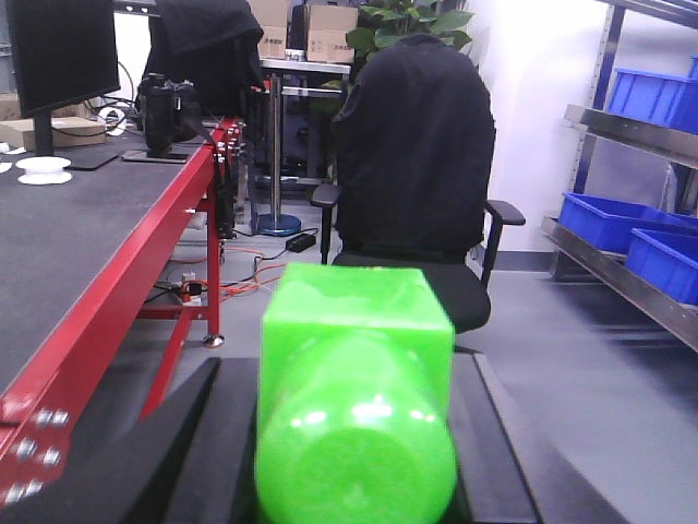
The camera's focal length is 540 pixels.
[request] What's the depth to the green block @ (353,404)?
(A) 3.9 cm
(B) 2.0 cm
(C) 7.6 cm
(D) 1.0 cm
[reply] C
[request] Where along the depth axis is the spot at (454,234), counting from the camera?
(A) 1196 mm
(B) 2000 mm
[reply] B
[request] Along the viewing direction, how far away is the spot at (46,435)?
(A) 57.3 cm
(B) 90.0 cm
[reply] A
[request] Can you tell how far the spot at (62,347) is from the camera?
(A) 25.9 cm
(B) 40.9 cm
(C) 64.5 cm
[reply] C
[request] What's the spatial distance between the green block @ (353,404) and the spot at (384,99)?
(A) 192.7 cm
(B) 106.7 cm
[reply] A
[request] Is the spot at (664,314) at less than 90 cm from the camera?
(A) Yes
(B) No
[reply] B
